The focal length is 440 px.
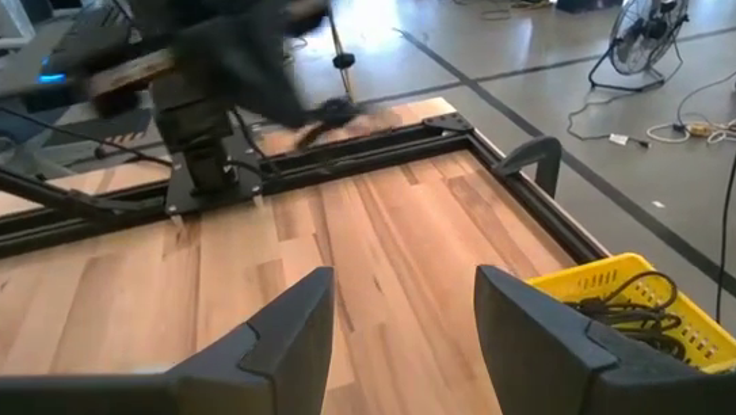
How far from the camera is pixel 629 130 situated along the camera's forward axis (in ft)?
7.395

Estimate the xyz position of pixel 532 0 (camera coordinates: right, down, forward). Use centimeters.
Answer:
(159.5, -200.9, 425.9)

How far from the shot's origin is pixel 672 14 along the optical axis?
2470 mm

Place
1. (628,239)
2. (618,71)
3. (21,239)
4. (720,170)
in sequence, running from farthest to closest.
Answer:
(618,71) → (720,170) → (628,239) → (21,239)

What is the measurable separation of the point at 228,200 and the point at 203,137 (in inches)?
3.37

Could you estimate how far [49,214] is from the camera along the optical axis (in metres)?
0.576

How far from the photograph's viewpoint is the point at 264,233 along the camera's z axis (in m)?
0.535

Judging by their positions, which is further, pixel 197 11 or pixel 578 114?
pixel 578 114

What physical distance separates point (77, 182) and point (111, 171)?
5.0 centimetres

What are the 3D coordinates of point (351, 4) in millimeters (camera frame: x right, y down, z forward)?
(-179, -2223, 4817)

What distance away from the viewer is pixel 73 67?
0.730 feet

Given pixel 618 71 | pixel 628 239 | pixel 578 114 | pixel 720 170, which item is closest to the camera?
pixel 628 239

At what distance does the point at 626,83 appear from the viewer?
2673 millimetres

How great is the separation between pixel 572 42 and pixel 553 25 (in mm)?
475

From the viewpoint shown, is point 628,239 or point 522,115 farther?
point 522,115

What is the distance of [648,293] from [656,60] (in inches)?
114.76

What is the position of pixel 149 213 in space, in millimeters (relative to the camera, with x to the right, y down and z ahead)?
(-285, 8, 570)

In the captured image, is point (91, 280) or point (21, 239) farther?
point (21, 239)

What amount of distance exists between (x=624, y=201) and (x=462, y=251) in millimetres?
1642

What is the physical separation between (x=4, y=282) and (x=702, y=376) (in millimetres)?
656

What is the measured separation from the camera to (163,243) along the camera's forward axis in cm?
53.8

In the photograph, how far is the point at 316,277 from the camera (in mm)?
97

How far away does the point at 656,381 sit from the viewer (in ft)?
0.172
